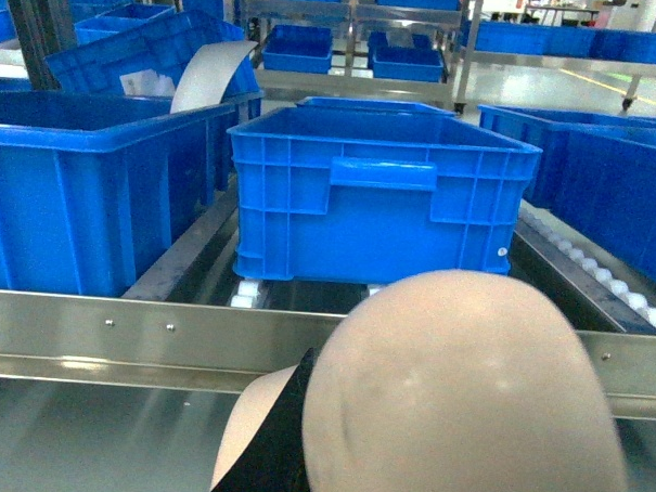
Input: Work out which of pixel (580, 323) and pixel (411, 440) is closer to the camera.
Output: Pixel (411, 440).
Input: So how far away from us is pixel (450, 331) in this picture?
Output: 75 millimetres.
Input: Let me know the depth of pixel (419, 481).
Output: 63 millimetres.
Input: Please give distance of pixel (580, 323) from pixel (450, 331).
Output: 523 millimetres.
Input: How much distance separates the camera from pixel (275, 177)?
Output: 444 millimetres.
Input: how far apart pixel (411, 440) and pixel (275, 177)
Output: 397 millimetres.
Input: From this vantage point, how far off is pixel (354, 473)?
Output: 67 millimetres.
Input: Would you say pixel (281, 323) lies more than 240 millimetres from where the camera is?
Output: Yes.
